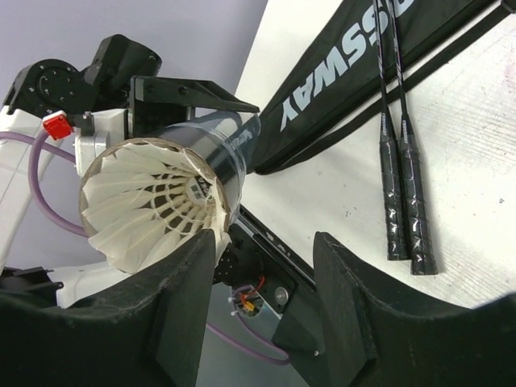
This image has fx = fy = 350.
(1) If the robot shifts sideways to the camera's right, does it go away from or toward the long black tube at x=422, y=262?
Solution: Toward.
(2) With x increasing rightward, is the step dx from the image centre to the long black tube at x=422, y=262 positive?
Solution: Yes.
